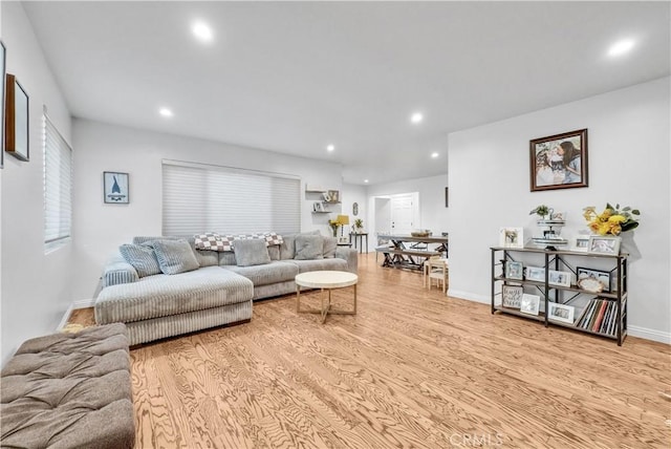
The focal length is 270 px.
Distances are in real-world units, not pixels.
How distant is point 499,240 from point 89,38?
441 centimetres

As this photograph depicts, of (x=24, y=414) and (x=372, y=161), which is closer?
(x=24, y=414)

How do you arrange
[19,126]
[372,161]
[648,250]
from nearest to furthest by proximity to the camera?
[19,126] < [648,250] < [372,161]

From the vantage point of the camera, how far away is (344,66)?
2291 mm

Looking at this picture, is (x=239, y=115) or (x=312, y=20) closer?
(x=312, y=20)

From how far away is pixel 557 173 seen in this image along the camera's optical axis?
3.07m

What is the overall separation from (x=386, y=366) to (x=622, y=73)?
128 inches

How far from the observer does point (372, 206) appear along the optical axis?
32.4 ft

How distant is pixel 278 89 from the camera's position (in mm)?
2705

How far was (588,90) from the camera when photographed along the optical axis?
2.71 meters

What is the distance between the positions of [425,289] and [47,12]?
4908 mm

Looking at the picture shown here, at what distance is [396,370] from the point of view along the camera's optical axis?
201 centimetres

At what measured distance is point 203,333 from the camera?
2.74 metres

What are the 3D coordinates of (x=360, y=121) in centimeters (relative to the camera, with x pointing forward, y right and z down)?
(358, 32, -136)

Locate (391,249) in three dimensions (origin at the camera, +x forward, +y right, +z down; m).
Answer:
(6.56, 1.35, 0.59)

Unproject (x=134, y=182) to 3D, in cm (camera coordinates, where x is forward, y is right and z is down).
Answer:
(380, -280, -59)

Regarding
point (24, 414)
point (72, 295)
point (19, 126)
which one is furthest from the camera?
point (72, 295)

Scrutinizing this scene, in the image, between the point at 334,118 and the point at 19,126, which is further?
the point at 334,118

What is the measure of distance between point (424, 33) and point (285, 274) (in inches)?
126

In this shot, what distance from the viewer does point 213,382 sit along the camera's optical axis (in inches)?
74.0

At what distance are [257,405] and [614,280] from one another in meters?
3.44

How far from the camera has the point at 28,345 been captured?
4.75 ft

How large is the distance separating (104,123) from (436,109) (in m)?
4.25
